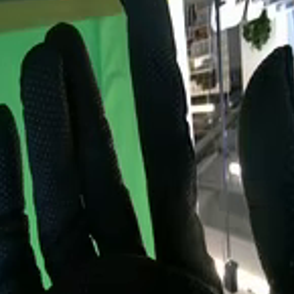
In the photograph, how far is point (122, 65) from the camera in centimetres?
102.2

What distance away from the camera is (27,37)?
761mm

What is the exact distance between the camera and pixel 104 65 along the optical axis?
958mm

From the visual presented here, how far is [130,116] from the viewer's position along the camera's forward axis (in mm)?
1087

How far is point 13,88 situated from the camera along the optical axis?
2.369 feet

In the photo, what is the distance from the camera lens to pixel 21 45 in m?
0.744
